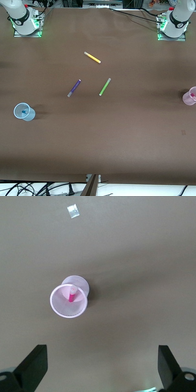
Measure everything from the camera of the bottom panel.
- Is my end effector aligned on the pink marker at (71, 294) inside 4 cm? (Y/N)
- N
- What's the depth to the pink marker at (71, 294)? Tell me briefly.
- Estimated at 49.1 cm.
